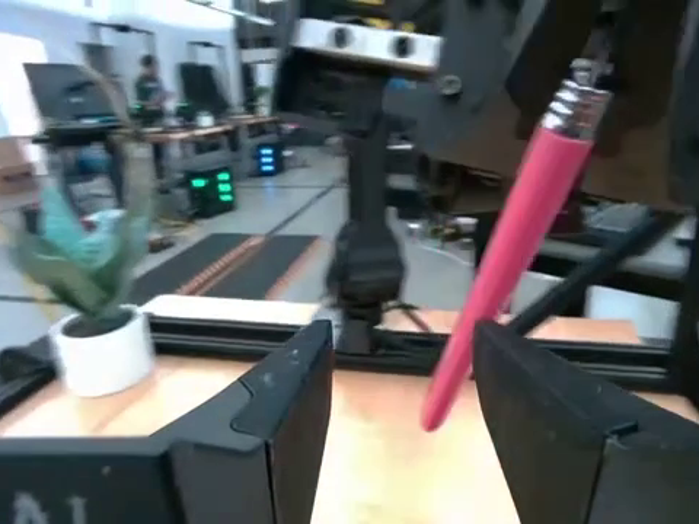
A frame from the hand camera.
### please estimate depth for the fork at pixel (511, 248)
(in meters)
The camera is 0.110 meters from the fork at pixel (511, 248).

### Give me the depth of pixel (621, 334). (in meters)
Somewhere near 0.603 meters.

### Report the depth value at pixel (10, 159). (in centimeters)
The depth is 465.9 centimeters.

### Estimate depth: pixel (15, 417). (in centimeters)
51.0 centimeters, roughly.

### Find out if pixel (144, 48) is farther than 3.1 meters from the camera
Yes

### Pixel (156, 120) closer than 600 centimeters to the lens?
Yes

